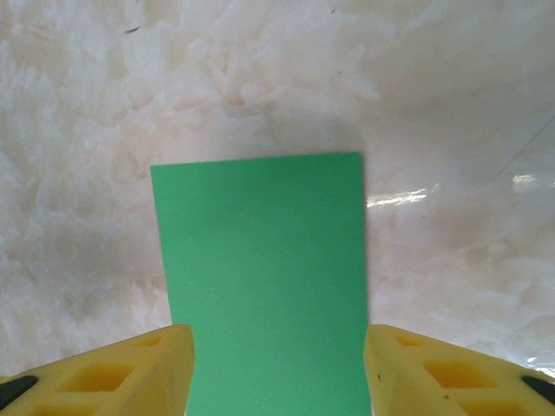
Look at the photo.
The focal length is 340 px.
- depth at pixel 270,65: 17.0 centimeters.
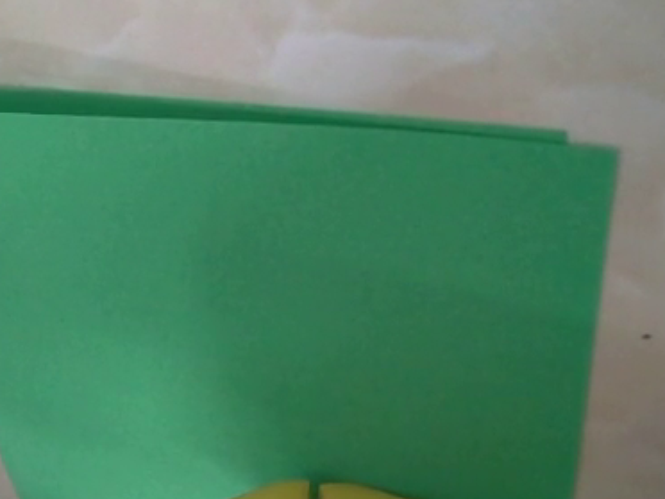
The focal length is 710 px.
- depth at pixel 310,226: 7.4 centimeters.
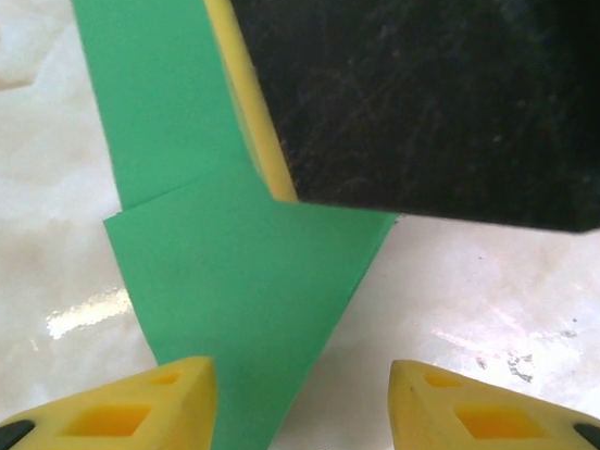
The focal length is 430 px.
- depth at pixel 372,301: 11.6 centimeters.
